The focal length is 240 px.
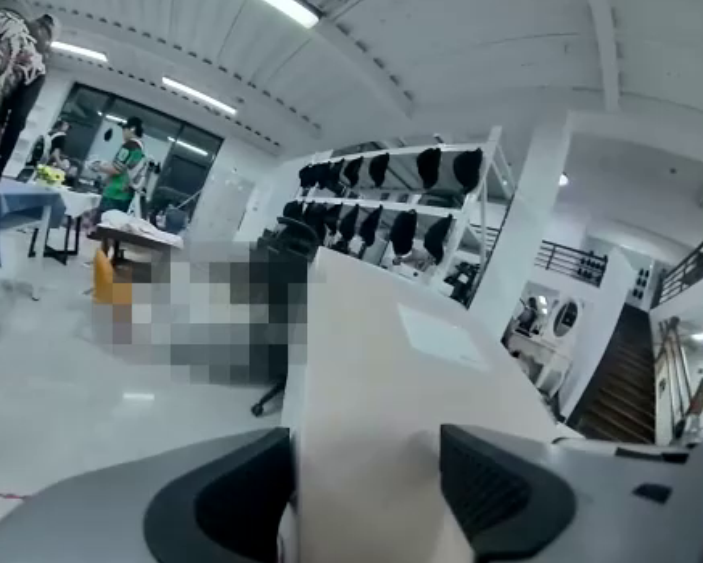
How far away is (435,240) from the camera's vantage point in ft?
3.764

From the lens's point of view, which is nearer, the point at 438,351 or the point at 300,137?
the point at 438,351

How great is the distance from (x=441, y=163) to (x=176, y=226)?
14.885 feet

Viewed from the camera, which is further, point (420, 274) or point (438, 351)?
point (420, 274)

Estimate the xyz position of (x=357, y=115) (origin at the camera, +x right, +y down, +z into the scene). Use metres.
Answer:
(0.063, -2.217, 2.947)

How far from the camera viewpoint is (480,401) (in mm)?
114

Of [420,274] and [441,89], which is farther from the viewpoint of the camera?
[441,89]

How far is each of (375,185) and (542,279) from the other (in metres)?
5.956

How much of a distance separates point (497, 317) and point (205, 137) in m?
5.878

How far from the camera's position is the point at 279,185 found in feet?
16.170

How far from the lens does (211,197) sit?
14.395 ft

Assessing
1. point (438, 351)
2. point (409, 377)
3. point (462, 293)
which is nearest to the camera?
point (409, 377)

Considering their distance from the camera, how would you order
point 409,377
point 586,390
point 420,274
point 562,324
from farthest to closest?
point 562,324 → point 586,390 → point 420,274 → point 409,377

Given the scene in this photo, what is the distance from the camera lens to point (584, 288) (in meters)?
4.399

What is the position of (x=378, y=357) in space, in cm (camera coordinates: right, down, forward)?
(1.3, 3.8, 11.5)

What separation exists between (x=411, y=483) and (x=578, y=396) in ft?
11.348

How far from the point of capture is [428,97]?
2.171 meters

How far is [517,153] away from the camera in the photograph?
206.6 centimetres

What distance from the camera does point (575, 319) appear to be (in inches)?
102.68

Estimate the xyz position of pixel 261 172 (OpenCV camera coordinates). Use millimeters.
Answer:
(-1908, -2328, 4890)

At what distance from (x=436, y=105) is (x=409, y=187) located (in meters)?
1.050

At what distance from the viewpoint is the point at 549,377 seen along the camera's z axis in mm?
2428

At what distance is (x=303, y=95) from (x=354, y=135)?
3.110 ft
